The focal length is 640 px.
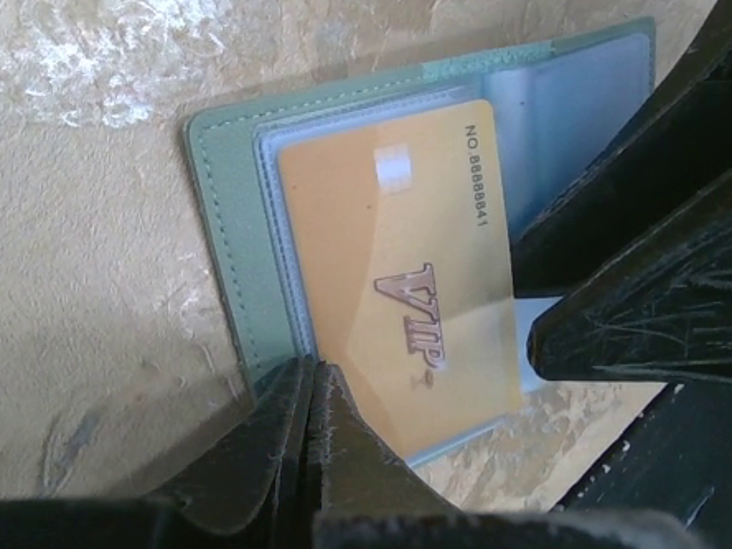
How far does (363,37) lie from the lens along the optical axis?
0.154m

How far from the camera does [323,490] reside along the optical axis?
3.05 inches

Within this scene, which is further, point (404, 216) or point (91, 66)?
point (404, 216)

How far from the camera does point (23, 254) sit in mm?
114

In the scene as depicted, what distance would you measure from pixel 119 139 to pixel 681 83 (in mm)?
128

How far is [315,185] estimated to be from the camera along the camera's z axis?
0.140m

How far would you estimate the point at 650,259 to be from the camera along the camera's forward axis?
126mm

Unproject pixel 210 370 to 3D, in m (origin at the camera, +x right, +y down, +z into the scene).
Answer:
(-0.034, 0.021, 0.140)

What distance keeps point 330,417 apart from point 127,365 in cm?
4.8

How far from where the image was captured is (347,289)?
0.149 m

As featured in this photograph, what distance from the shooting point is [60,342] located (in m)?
0.120

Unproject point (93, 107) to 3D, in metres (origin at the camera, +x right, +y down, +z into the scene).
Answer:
(-0.051, -0.031, 0.118)

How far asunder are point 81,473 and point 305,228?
0.222 ft

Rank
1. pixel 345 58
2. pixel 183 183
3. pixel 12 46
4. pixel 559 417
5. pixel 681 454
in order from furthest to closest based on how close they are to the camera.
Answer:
pixel 681 454 > pixel 559 417 > pixel 345 58 > pixel 183 183 > pixel 12 46

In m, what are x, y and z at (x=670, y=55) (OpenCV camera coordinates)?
(0.113, -0.082, 0.241)

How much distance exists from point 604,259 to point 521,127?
0.133ft

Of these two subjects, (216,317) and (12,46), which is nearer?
(12,46)

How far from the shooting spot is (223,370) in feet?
0.465

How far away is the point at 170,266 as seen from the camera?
0.431ft

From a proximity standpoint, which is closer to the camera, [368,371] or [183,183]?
[183,183]

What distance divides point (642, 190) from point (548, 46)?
0.048 metres

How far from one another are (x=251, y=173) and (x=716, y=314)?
9.9 cm

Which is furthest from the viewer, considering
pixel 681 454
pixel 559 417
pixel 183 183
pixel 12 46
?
pixel 681 454
